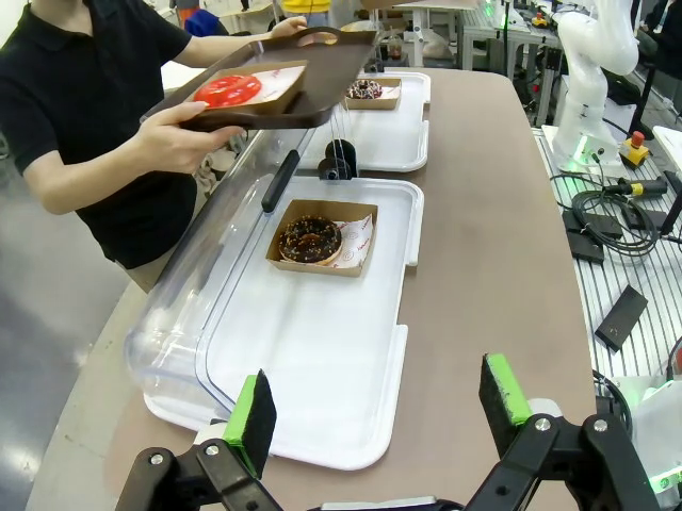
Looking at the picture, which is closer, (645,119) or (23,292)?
(23,292)

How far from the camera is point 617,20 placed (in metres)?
0.552

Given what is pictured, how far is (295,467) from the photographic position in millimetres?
377

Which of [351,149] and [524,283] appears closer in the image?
[524,283]

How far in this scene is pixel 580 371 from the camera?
0.408 metres

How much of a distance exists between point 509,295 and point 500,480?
18.47 inches

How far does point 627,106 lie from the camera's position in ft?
5.449

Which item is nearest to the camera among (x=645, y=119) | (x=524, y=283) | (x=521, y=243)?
(x=524, y=283)

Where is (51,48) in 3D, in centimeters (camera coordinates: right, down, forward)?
(-45.0, -33.1, 41.2)

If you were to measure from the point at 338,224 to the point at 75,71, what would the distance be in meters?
0.508

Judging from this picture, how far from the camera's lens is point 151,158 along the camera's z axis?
0.418 metres

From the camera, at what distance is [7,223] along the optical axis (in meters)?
2.336

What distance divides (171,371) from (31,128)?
0.454m

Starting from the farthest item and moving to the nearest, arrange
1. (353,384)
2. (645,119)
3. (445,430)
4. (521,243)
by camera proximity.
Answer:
(645,119)
(521,243)
(353,384)
(445,430)

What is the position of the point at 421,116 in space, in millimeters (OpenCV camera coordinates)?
(178, -316, 797)

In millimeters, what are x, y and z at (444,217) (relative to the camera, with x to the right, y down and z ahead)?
(168, -69, 605)

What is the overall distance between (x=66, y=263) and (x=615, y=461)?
2527 millimetres

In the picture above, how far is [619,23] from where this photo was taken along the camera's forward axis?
55.3cm

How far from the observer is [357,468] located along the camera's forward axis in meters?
0.351

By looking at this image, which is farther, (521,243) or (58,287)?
(58,287)

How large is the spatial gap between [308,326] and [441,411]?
0.651ft

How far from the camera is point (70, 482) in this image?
1074 millimetres

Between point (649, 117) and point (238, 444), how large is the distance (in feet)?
13.007
